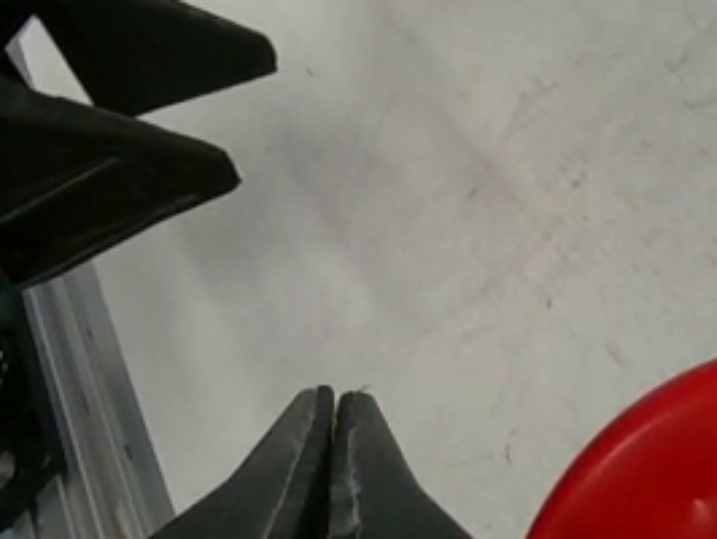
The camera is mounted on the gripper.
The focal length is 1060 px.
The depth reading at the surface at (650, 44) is 15.8 inches.
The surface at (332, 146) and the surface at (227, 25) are 4.8 inches apart.
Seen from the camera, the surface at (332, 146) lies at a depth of 20.0 inches.
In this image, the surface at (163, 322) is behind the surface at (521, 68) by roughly 4.3 inches.
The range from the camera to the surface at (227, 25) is 15.5 inches.
